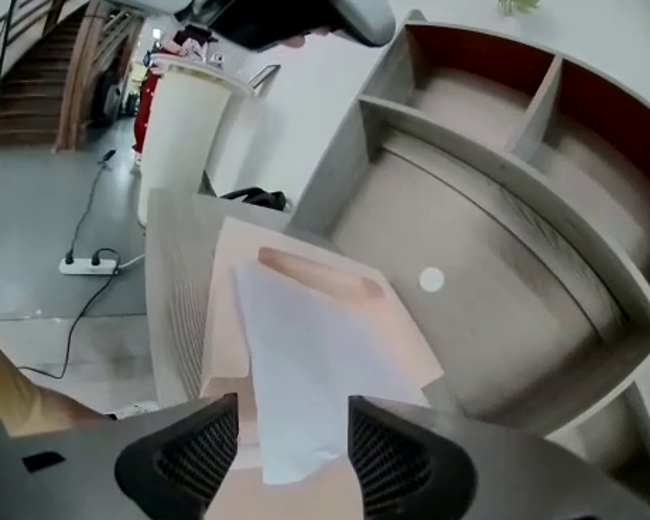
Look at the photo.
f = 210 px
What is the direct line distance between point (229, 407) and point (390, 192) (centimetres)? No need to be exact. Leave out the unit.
53

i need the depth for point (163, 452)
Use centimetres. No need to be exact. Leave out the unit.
3

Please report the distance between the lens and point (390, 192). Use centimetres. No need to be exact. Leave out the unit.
51

